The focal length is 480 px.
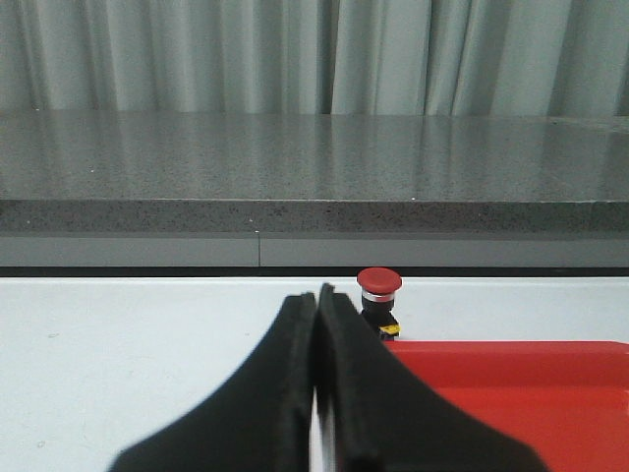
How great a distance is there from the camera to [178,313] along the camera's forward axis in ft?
1.636

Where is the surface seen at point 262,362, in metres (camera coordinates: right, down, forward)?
(-0.009, 0.026, 0.086)

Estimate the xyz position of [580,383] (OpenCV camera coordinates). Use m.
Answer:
(0.216, 0.138, 0.396)

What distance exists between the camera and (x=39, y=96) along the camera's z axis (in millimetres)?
1142

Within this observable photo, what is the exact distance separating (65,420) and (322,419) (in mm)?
338

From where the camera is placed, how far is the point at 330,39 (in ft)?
3.640

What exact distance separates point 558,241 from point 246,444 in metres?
0.588

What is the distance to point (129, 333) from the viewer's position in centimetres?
46.4

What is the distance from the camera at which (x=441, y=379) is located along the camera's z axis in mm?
394

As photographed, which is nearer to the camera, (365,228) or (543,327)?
(543,327)

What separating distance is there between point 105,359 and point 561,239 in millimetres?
504

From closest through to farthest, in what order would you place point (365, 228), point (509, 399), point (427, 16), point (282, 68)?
point (509, 399) → point (365, 228) → point (427, 16) → point (282, 68)

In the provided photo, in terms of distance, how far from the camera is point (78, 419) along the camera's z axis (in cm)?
36.2

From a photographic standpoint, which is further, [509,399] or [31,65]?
[31,65]

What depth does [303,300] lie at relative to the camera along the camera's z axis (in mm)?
118

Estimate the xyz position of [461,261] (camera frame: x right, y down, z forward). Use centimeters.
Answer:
(17.6, 5.6, 58.1)

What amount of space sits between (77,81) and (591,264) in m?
1.101

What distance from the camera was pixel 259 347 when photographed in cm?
9.3

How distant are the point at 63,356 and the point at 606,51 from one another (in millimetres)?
1258

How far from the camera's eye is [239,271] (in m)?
0.586

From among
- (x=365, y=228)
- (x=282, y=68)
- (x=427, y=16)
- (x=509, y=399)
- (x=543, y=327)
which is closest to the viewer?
(x=509, y=399)

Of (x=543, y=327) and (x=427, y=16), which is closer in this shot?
(x=543, y=327)

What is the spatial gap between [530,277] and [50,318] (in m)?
0.532
